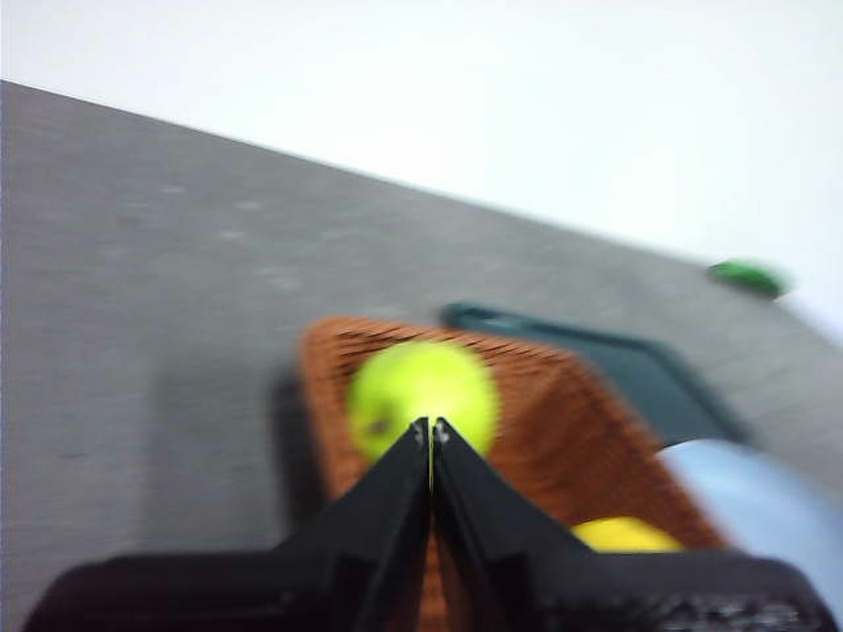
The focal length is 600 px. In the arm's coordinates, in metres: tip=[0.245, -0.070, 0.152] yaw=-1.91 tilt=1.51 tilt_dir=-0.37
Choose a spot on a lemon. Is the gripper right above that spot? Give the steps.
Lemon: at (626, 535)
Going straight down, the gripper lands: below the image
Offset right in the image ≈ 0.121 m
Offset up in the image ≈ 0.088 m
Image right, in the arm's axes = (cos(yaw), sin(yaw)) = (cos(-1.91), sin(-1.91)) = (-0.333, -0.943)
Image up, in the arm's axes = (-sin(yaw), cos(yaw)) = (0.943, -0.333)
Move = offset right × image right + offset up × image up = 0.121 × (-0.333, -0.943) + 0.088 × (0.943, -0.333) = (0.043, -0.143) m
Goal = tip + move = (0.245, -0.070) + (0.043, -0.143) = (0.288, -0.213) m
Length of the move = √(0.043² + (-0.143)²) = 0.149 m
Lined up (within 0.02 m)? 0.149 ≥ 0.02, so no
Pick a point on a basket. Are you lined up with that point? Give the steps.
Basket: at (553, 436)
Going straight down, the gripper lands: below the image
Offset right in the image ≈ 0.125 m
Offset up in the image ≈ 0.200 m
Image right, in the arm's axes = (cos(yaw), sin(yaw)) = (cos(-1.91), sin(-1.91)) = (-0.333, -0.943)
Image up, in the arm's axes = (-sin(yaw), cos(yaw)) = (0.943, -0.333)
Move = offset right × image right + offset up × image up = 0.125 × (-0.333, -0.943) + 0.200 × (0.943, -0.333) = (0.147, -0.184) m
Goal = tip + move = (0.245, -0.070) + (0.147, -0.184) = (0.392, -0.254) m
Length of the move = √(0.147² + (-0.184)²) = 0.236 m
Lined up (within 0.02 m)? 0.236 ≥ 0.02, so no
